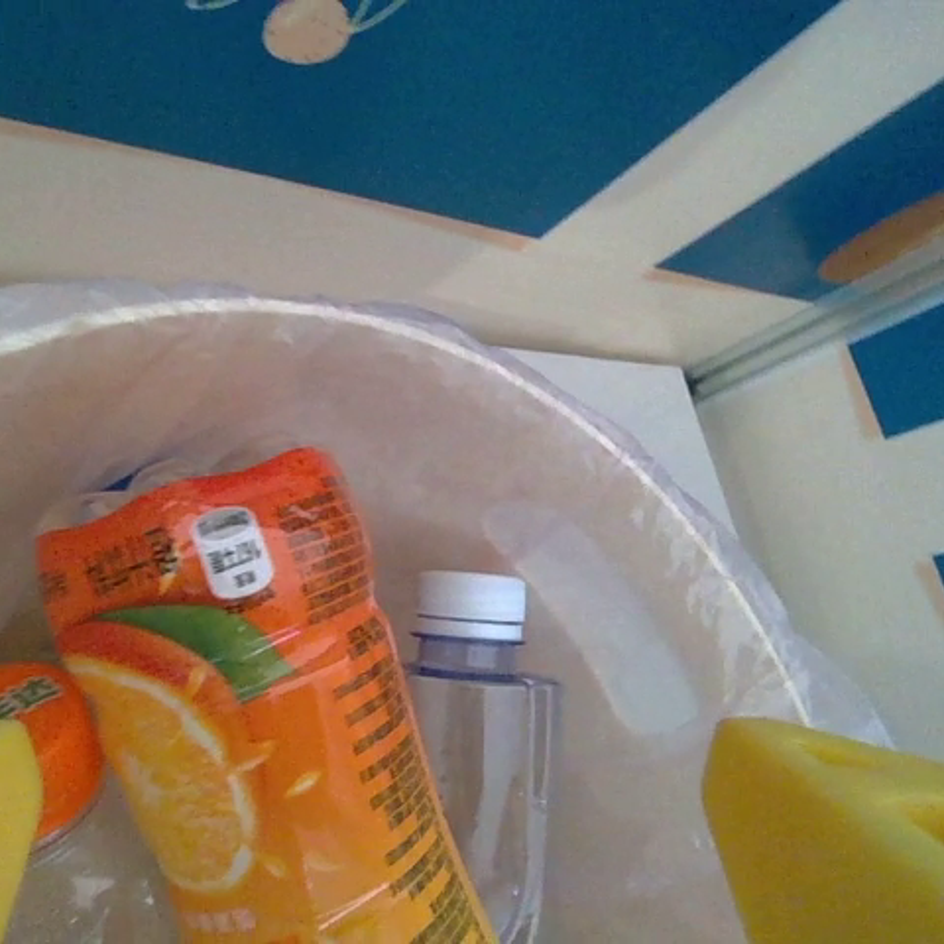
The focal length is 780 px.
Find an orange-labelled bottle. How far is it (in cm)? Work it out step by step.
Pixel: (260, 728)
Edge pixels: (121, 780), (406, 689)
Size in pixels = sqrt((406 - 121)^2 + (780 - 689)^2) = 299 px
Actual size: about 5.4 cm
Distance from the camera = focal length * actual size / size in pixels = 780 * 5.4 / 299 = 14.1 cm
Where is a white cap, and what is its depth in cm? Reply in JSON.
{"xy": [471, 602], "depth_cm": 21.5}
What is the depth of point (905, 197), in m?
0.556
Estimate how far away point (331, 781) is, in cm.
13.3
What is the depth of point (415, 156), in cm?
40.6
